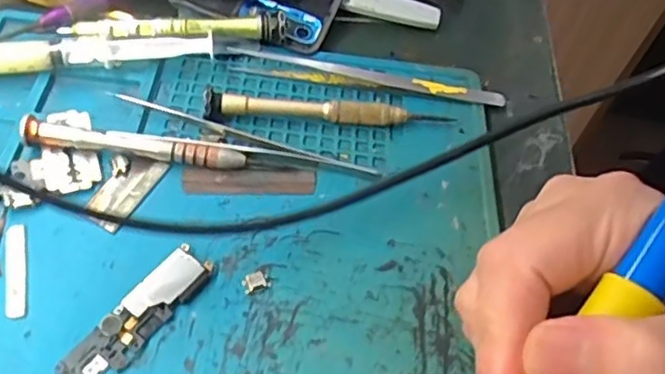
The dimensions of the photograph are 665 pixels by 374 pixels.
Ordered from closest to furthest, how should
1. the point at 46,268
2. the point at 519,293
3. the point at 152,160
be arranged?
the point at 519,293 < the point at 46,268 < the point at 152,160

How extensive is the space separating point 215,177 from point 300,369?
0.293ft

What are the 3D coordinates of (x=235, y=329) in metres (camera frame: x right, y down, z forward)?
(-0.036, 0.053, 0.239)

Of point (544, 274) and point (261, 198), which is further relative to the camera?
point (261, 198)

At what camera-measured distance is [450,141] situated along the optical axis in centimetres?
30.2

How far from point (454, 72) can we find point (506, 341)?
177 millimetres

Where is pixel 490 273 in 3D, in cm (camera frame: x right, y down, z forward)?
(4.4, 2.4, 18.7)

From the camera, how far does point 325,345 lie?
0.787 feet

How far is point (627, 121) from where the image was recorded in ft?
3.433

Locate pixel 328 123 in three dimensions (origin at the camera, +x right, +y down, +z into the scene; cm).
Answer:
(-0.2, -3.0, 30.0)

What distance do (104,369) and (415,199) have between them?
0.143 metres

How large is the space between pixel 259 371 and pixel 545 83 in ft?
0.661

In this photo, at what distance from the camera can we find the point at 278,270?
25.4 centimetres

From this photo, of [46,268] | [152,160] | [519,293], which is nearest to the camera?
[519,293]

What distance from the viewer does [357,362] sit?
238mm

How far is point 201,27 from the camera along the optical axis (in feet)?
1.009

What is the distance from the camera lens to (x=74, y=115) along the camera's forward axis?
28.0 centimetres

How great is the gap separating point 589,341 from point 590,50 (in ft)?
3.157

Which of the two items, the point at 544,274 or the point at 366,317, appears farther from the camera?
the point at 366,317

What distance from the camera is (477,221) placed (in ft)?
0.916

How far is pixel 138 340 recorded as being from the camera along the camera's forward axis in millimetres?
230

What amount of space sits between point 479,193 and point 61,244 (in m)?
0.176

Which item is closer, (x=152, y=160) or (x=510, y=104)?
(x=152, y=160)
